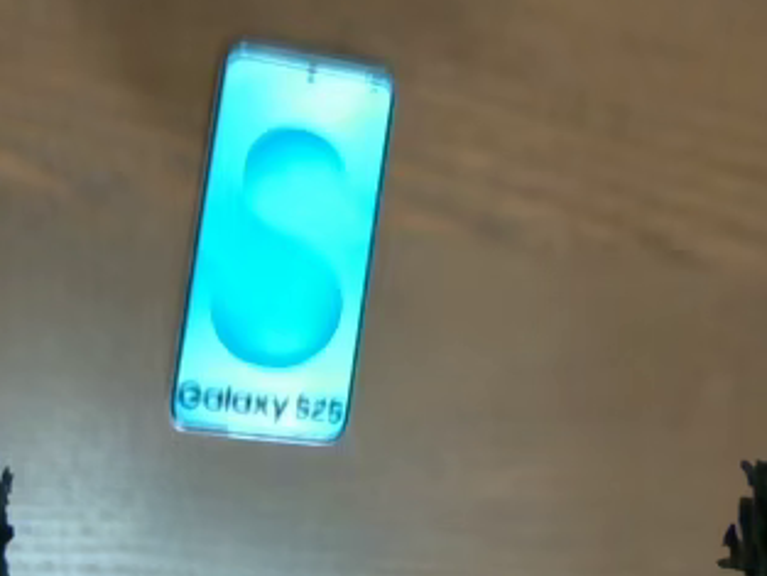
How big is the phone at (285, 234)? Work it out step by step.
True span ~ 15.0 cm
Endpoints: (255, 437), (312, 54)
Span in the image = sqrt((312 - 255)**2 + (437 - 54)**2) = 387 px
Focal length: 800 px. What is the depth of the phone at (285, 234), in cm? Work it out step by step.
Distance = focal length * true span / span in the image = 800 * 15.0 / 387 = 31.0 cm
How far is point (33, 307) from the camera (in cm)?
29.3
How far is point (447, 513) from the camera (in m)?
0.334
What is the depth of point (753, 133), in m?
0.374
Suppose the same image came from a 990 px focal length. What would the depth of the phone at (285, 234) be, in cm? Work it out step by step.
Distance = focal length * true span / span in the image = 990 * 15.0 / 387 = 38.4 cm
